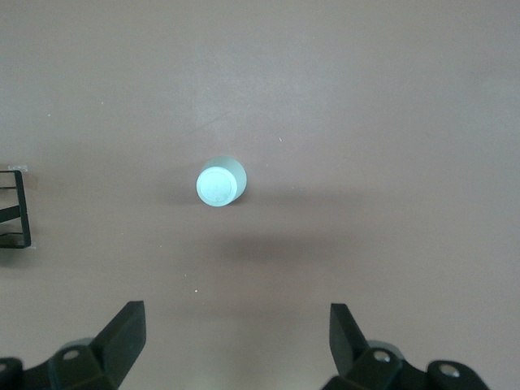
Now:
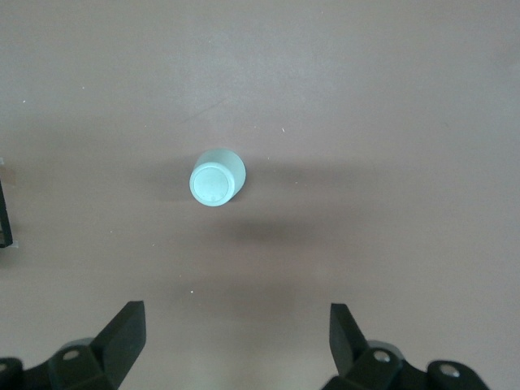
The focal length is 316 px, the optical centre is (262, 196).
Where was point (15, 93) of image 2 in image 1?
[42, 108]
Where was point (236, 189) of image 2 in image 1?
[238, 192]
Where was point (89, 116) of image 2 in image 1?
[106, 128]
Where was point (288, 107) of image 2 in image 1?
[285, 119]
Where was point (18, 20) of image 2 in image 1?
[49, 46]
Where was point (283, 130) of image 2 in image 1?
[280, 140]
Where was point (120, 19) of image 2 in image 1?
[137, 43]
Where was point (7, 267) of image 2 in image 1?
[24, 268]
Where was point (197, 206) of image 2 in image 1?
[202, 209]
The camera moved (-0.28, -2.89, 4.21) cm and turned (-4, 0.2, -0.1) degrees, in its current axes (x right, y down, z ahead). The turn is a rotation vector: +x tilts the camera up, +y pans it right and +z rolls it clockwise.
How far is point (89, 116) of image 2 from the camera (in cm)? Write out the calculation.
Same point in image 1: (106, 128)
Lens distortion: small
Without the rotation = (106, 128) rotated by (4, -0.2, 0.1) degrees = (102, 104)
Shift in x = 102 − 89 = 13 px
Pixels from centre = 102 − 262 = -160 px
Depth = (focal length × move right − pixels from centre × move ahead) / shift = (316 × (-0.28) − (-160) × 4.21) / 13 = (-88.48 − (-673.6)) / 13 = 585.12 / 13 = 45.0 cm
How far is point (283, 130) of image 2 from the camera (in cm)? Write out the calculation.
Same point in image 1: (280, 140)
Lens distortion: small
Without the rotation = (280, 140) rotated by (4, -0.2, 0.1) degrees = (279, 117)
Shift in y = 117 − 130 = -13 px
Pixels from centre = 117 − 196 = -79 px
Depth = (focal length × move down − pixels from centre × move ahead) / shift = (316 × (-2.89) − (-79) × 4.21) / (-13) = (-913.24 − (-332.59)) / (-13) = -580.65 / (-13) = 44.7 cm
